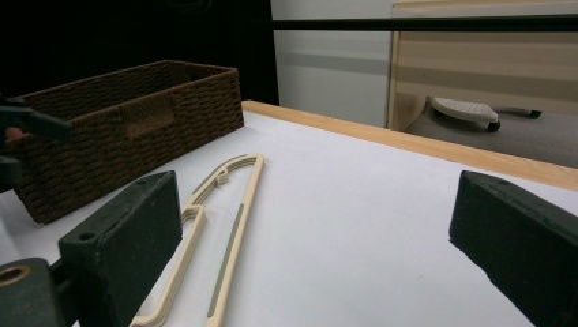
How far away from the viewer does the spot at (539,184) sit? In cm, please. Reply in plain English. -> Roughly 37.0 cm.
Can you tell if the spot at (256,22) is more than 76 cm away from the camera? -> yes
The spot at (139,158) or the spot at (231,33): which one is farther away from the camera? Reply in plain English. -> The spot at (231,33), I'd say.
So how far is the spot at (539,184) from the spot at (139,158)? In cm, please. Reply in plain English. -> roughly 56.5 cm
